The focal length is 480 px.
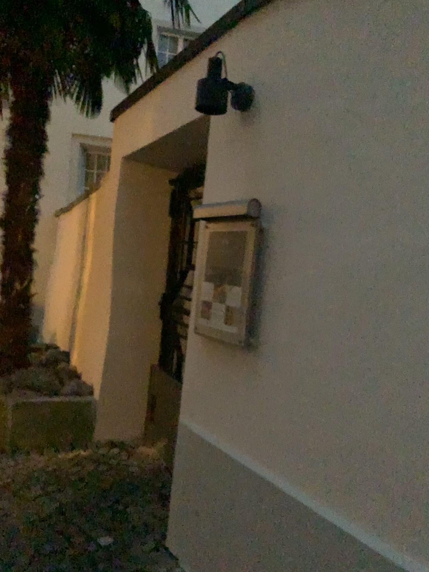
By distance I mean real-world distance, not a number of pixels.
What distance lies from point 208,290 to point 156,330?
64.9 inches

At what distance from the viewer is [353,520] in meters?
1.42

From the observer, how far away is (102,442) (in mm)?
3543

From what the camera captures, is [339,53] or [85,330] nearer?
[339,53]

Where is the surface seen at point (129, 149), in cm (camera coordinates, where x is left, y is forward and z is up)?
(59, 333, 91)

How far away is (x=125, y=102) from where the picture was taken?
11.8ft

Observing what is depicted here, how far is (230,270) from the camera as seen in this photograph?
198 cm

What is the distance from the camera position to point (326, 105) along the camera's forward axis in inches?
66.3

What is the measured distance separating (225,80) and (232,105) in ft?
0.33

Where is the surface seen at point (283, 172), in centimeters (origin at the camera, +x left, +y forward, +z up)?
(-27, 183, 41)

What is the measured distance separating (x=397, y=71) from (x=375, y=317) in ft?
2.49

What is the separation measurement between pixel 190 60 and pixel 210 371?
1675mm

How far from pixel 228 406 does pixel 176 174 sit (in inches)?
83.0

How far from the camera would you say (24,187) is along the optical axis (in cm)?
436

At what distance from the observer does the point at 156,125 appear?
2934mm

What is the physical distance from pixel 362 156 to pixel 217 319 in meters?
0.88

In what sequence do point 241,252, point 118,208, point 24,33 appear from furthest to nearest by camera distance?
point 24,33 → point 118,208 → point 241,252

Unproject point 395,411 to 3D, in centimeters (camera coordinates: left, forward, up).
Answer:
(-51, 134, -37)

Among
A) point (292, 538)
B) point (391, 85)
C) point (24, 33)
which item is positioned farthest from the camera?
point (24, 33)

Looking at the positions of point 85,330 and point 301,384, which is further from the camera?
point 85,330

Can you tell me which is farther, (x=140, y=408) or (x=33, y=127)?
(x=33, y=127)

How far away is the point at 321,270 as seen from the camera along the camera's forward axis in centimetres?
163

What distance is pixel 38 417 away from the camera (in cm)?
344
